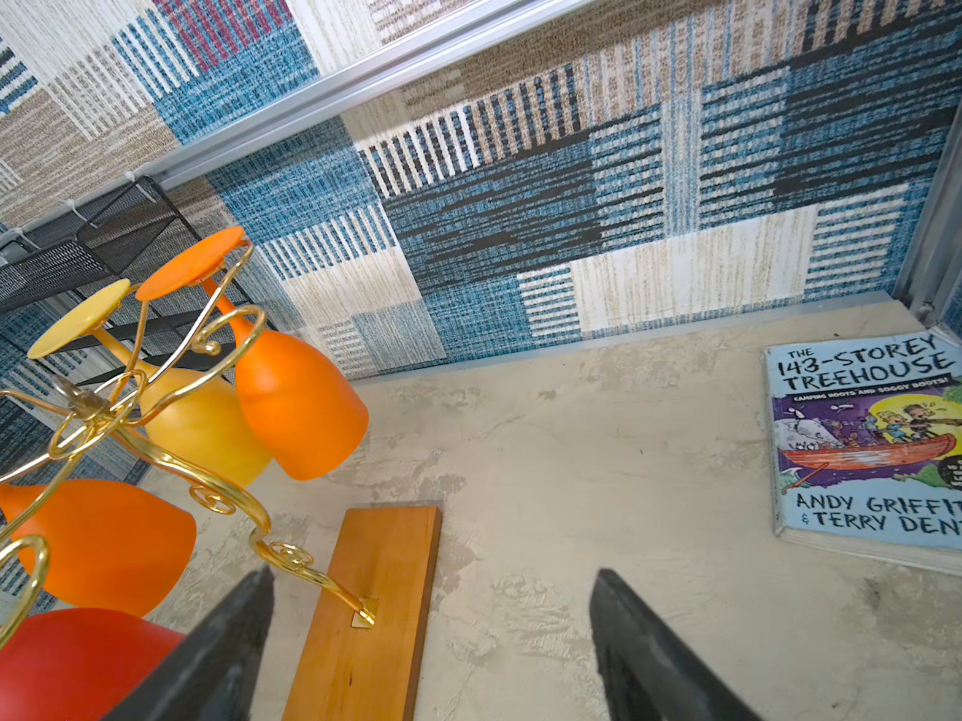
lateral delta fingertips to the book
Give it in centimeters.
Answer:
Right by 35 cm.
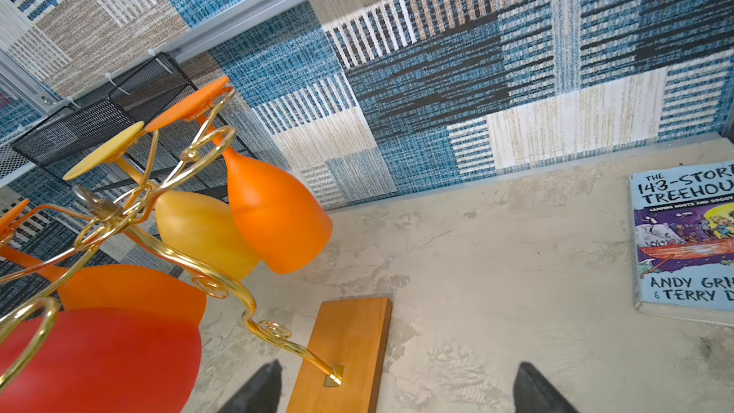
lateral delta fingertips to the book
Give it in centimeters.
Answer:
Right by 33 cm.
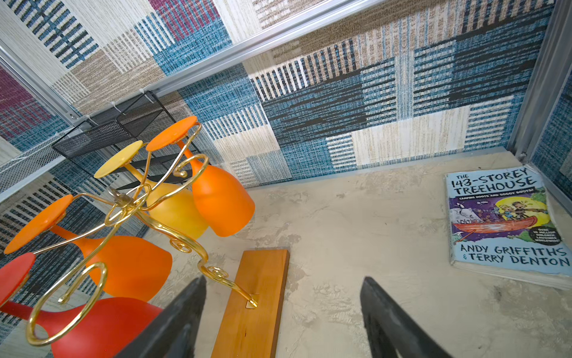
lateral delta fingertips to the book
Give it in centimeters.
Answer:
Right by 35 cm.
